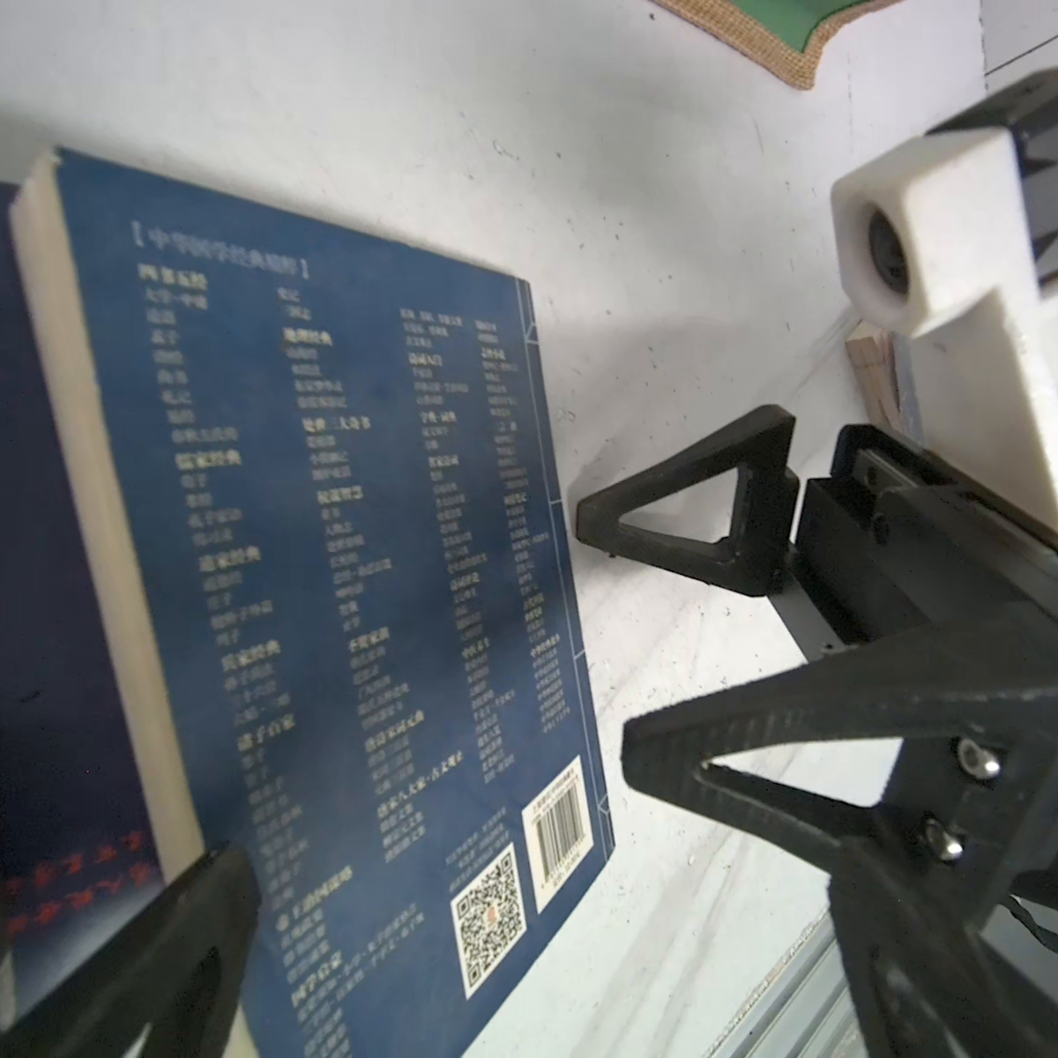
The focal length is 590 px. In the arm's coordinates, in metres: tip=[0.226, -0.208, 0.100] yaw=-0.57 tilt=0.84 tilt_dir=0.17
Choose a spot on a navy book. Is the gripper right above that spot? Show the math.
Navy book: pixel (292, 372)
Going straight down, the gripper lands at: (395, 786)
Gap right in the image ≈ -0.024 m
Gap up in the image ≈ 0.082 m
Image right, in the arm's axes = (cos(yaw), sin(yaw)) = (cos(-0.57), sin(-0.57)) = (0.842, -0.540)
Image up, in the arm's axes = (-sin(yaw), cos(yaw)) = (0.540, 0.842)
Move = gap right × image right + gap up × image up = -0.024 × (0.842, -0.540) + 0.082 × (0.540, 0.842) = (0.024, 0.082) m
New position = tip + move = (0.226, -0.208) + (0.024, 0.082) = (0.250, -0.126) m
Distance to move = √(0.024² + 0.082²) = 0.085 m
Lined up (within 0.02 m)? 0.085 ≥ 0.02, so no
